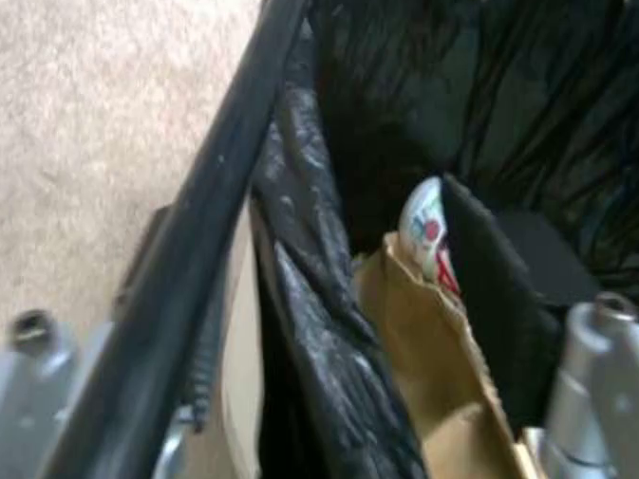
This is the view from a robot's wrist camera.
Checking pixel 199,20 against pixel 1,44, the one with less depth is pixel 1,44.
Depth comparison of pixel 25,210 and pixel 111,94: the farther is pixel 111,94.
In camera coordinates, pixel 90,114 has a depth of 14.7 in.
